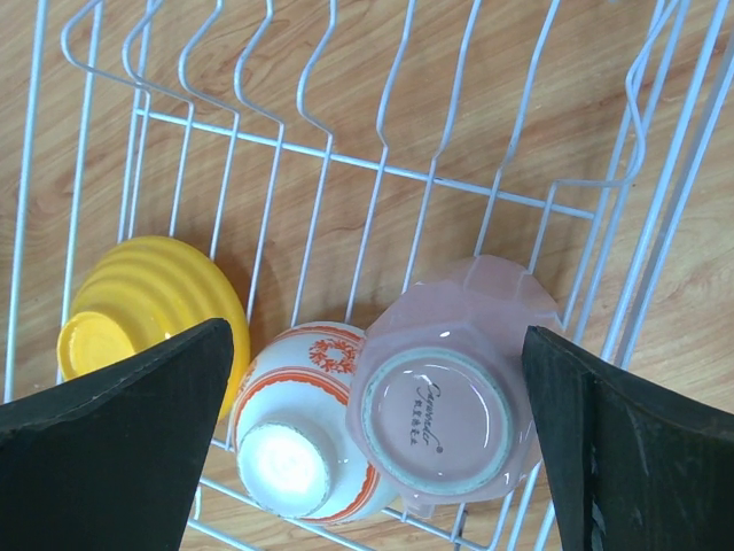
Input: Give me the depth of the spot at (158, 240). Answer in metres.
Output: It's roughly 0.297 m from the lens.
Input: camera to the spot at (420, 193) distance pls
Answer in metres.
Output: Roughly 0.280 m.
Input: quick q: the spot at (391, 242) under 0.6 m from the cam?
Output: yes
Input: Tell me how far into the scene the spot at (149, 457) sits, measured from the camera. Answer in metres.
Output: It's about 0.104 m away.
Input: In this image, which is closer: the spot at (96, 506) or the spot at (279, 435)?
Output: That would be the spot at (96, 506).
